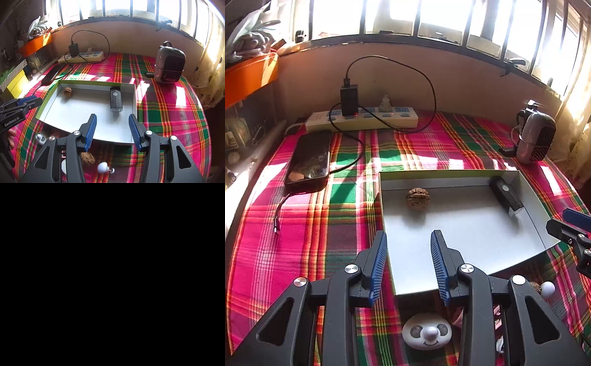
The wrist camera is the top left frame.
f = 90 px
Say the depth of the black light at [116, 100]. Report lengths in cm. Format: JSON -> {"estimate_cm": 20.1}
What's the distance from my viewpoint to the walnut at [68, 91]? Report lengths in cm. Format: JSON -> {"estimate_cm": 22.9}
Estimate the camera's range to the spot at pixel [66, 107]. Report lengths in cm. Format: JSON -> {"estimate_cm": 21.6}
Tell me if the shallow grey box lid at [78, 112] is nearer to the camera than 9 cm. Format: JSON -> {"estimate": false}
What's the camera's distance to the small white egg-shaped toy at [103, 167]? Report lengths in cm. Format: JSON -> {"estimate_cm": 10.7}
